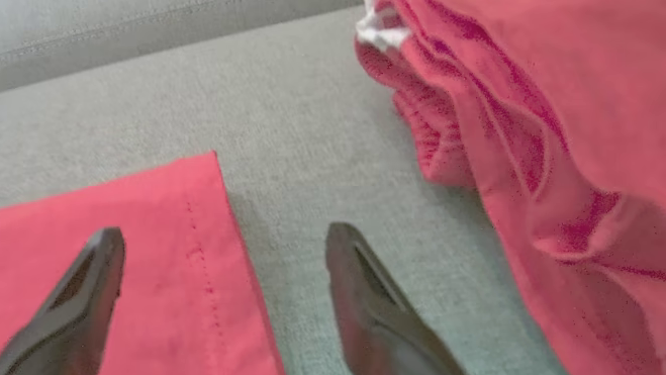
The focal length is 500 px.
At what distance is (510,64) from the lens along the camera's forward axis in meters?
0.148

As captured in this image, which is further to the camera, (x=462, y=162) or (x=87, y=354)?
(x=462, y=162)

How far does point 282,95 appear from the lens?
23.9cm

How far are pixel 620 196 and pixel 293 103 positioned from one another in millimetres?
142

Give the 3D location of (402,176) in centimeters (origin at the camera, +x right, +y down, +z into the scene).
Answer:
(2.4, -0.4, 18.9)

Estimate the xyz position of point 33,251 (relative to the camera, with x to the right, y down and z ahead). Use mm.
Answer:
(-97, 21, 146)

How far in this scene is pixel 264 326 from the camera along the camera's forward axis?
13.3 cm

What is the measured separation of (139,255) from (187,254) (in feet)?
0.051

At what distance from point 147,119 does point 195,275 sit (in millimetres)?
114

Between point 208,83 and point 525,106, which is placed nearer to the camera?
point 525,106

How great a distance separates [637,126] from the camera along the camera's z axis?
146 mm

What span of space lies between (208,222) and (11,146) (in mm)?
137

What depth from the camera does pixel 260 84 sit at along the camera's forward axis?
25.0 centimetres

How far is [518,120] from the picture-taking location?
0.140m

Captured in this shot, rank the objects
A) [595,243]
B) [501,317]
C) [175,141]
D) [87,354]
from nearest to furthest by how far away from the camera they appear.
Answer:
1. [87,354]
2. [595,243]
3. [501,317]
4. [175,141]

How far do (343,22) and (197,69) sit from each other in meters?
0.095

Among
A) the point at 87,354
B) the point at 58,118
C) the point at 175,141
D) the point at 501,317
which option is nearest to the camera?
the point at 87,354

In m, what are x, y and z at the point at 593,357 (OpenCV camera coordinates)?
(0.060, 0.040, 0.131)

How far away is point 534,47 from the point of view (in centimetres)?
15.4

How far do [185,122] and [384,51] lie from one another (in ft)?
0.310

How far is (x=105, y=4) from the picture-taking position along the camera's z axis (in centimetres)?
44.2

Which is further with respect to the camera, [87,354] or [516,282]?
[516,282]

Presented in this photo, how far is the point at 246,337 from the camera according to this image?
0.430ft
